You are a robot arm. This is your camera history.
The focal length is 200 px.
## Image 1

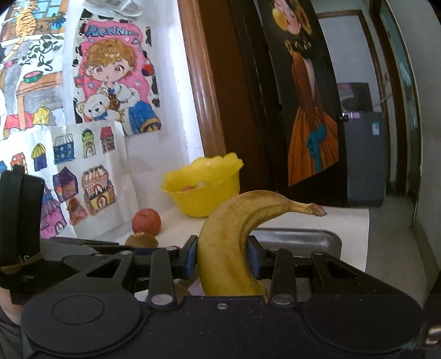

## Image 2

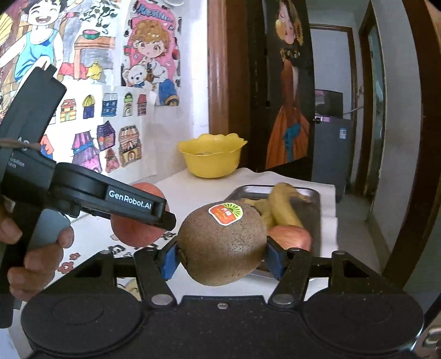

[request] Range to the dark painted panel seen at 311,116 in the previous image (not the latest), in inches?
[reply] 35.5 inches
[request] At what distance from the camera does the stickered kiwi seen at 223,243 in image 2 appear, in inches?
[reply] 4.2 inches
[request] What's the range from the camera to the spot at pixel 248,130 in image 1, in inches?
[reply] 26.6 inches
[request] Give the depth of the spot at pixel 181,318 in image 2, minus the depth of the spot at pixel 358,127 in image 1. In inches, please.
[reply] -50.1 inches
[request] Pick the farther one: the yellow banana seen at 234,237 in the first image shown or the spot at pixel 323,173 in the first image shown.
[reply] the spot at pixel 323,173 in the first image shown
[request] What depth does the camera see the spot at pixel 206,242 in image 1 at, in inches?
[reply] 4.8 inches
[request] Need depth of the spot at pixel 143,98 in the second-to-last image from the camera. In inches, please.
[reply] 19.5 inches
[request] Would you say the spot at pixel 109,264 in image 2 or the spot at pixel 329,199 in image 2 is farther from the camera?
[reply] the spot at pixel 329,199 in image 2
